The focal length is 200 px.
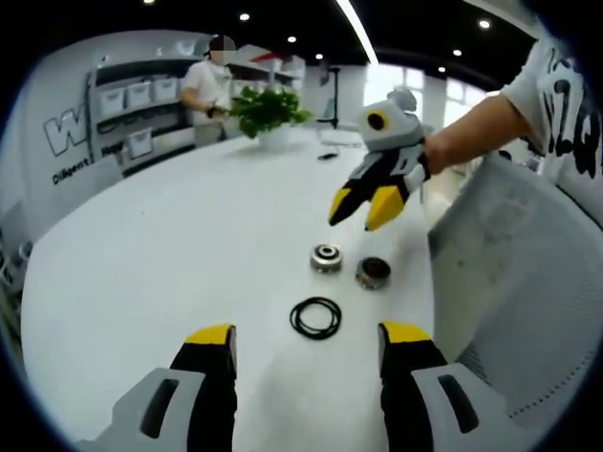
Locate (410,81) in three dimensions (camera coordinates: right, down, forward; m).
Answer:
(2.559, -3.460, 3.398)

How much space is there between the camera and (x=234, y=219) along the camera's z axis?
354 mm

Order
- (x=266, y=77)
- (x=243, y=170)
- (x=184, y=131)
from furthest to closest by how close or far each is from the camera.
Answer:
1. (x=266, y=77)
2. (x=184, y=131)
3. (x=243, y=170)

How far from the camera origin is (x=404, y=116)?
0.195 m

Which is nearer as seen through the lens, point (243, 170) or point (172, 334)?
point (172, 334)

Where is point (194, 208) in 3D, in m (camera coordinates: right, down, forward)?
(-0.229, -0.038, 0.392)

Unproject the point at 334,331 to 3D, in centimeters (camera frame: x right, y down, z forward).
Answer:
(3.1, 10.0, 17.2)

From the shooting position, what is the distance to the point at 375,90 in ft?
12.689

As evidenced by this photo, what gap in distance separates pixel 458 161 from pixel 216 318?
0.406 m

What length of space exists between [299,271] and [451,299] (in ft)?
0.779

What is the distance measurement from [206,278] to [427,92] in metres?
5.443

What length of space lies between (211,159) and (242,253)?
701 mm

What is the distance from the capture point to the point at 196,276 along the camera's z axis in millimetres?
232

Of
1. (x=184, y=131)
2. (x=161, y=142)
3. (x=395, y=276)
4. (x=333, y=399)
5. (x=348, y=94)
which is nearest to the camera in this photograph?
(x=333, y=399)

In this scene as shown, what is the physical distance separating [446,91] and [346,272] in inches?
215.56

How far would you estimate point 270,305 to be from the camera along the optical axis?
0.202m

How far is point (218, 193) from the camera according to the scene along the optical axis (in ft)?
1.498

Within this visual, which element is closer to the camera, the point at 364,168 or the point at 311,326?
the point at 311,326

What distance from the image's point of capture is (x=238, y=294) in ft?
0.696

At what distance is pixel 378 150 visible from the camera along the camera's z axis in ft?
0.811

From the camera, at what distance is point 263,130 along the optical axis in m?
0.791

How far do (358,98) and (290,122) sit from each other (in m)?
4.465

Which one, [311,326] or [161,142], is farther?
[161,142]
